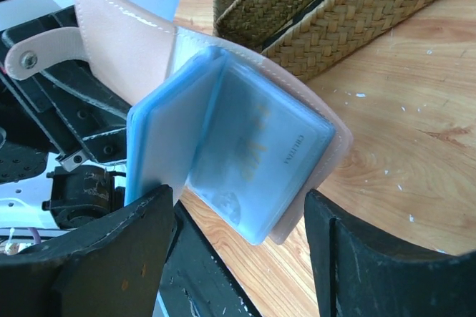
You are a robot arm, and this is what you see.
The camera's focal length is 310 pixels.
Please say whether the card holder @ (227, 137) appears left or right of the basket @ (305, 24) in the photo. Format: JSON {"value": "left"}
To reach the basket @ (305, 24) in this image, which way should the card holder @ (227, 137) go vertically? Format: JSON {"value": "up"}
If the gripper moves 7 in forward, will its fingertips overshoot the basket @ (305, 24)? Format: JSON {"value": true}
